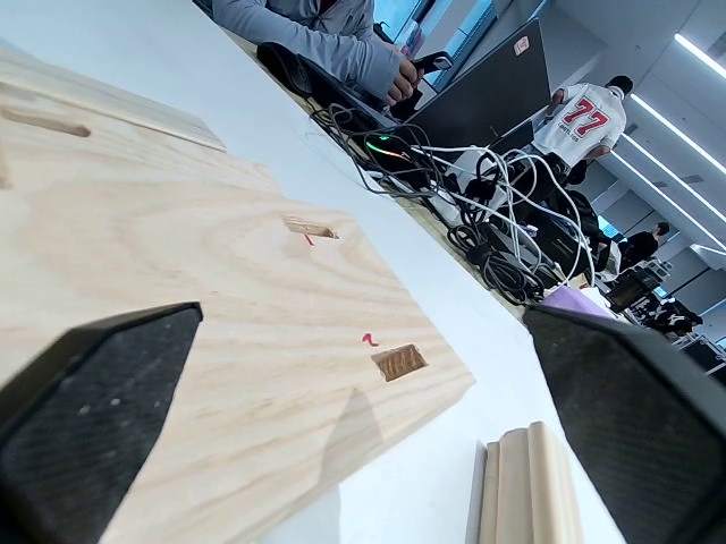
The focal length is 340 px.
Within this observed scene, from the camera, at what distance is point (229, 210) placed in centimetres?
17.3

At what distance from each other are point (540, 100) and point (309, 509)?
0.934 metres

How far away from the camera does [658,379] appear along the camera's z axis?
0.054 meters

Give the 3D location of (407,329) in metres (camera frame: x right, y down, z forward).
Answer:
(0.026, 0.022, 0.197)

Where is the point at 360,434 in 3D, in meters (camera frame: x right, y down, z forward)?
(-0.001, 0.053, 0.127)

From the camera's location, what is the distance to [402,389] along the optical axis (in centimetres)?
15.9

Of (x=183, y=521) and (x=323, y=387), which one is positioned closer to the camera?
(x=183, y=521)

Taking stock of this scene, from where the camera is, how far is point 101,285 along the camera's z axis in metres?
0.104

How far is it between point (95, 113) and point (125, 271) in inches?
4.20

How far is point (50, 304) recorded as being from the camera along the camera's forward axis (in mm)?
89

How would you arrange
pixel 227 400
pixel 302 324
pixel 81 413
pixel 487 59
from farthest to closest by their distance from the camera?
pixel 487 59, pixel 302 324, pixel 227 400, pixel 81 413

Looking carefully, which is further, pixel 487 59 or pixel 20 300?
pixel 487 59

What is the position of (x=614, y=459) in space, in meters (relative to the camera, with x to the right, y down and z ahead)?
(0.046, 0.031, 0.063)

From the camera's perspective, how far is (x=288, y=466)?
0.335 ft

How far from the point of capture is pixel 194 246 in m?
0.142

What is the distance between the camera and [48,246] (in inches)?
3.95

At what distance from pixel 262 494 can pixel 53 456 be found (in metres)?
0.055

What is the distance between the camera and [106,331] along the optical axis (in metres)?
0.060

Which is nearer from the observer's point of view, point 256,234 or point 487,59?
point 256,234

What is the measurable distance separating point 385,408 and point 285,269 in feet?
0.261

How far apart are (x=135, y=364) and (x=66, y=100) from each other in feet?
0.554

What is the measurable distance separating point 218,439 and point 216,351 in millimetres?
30

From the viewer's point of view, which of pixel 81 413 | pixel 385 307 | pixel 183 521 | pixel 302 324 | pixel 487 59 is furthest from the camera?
pixel 487 59
